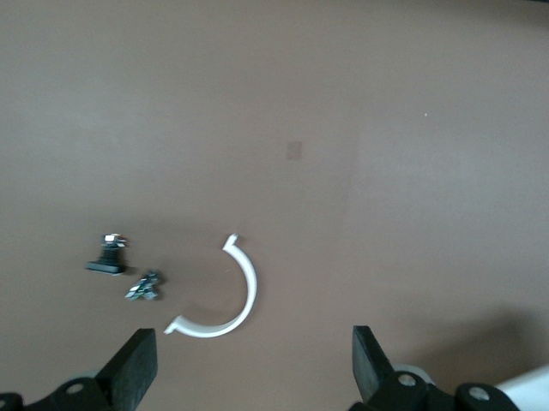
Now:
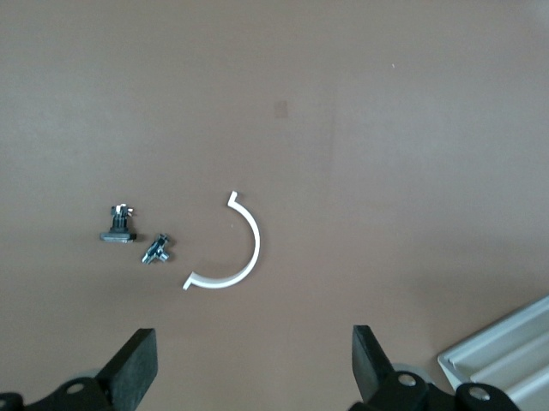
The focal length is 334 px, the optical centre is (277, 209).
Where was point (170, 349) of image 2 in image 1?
[145, 396]
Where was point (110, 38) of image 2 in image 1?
[125, 60]
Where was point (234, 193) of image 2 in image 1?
[233, 236]
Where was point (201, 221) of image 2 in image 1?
[194, 261]
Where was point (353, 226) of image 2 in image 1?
[362, 288]
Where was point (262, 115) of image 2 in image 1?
[274, 155]
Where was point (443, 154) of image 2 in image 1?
[476, 219]
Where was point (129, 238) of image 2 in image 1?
[118, 270]
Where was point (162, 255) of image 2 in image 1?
[150, 293]
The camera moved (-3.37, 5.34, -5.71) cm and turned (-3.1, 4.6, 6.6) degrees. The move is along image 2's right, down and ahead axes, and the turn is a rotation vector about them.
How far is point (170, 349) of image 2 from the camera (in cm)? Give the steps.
Same point in image 1: (145, 396)
Lens distortion: small
Corrected for the turn = (145, 396) rotated by (3.1, -4.6, -6.6) degrees = (139, 394)
Shift in y = 394 - 349 = 45 px
Pixels from centre = 394 - 209 = 185 px
Depth = (focal length × move down - pixels from centre × move ahead) / shift = (334 × 5.34 - 185 × (-5.71)) / 45 = (1783.56 - (-1056.35)) / 45 = 2839.91 / 45 = 63.1 cm
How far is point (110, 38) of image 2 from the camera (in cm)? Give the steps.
Same point in image 1: (125, 60)
Lens distortion: small
Corrected for the turn = (125, 60) rotated by (3.1, -4.6, -6.6) degrees = (68, 52)
Shift in x = 68 - 110 = -42 px
Pixels from centre = 68 - 277 = -209 px
Depth = (focal length × move right - pixels from centre × move ahead) / shift = (334 × (-3.37) - (-209) × (-5.71)) / (-42) = (-1125.58 - 1193.39) / (-42) = -2318.97 / (-42) = 55.2 cm
